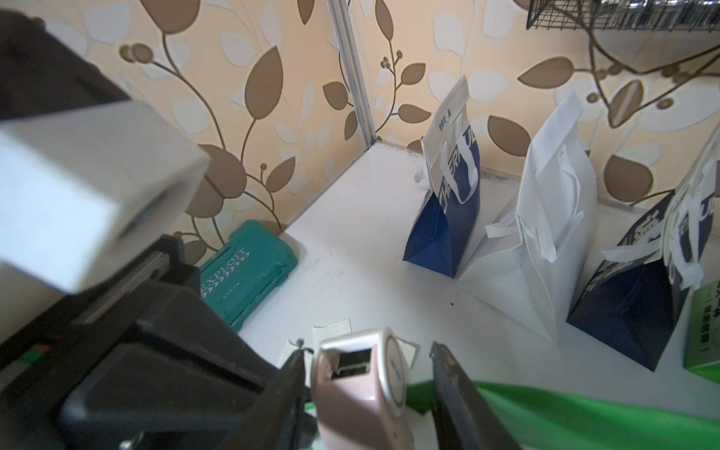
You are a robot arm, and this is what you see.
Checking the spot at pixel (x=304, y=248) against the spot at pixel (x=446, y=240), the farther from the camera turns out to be the spot at pixel (x=304, y=248).
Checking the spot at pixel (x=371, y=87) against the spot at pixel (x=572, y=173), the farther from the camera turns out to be the spot at pixel (x=371, y=87).
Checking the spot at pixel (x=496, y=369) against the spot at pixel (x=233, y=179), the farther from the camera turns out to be the spot at pixel (x=233, y=179).
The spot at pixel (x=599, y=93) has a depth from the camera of 0.43 m.
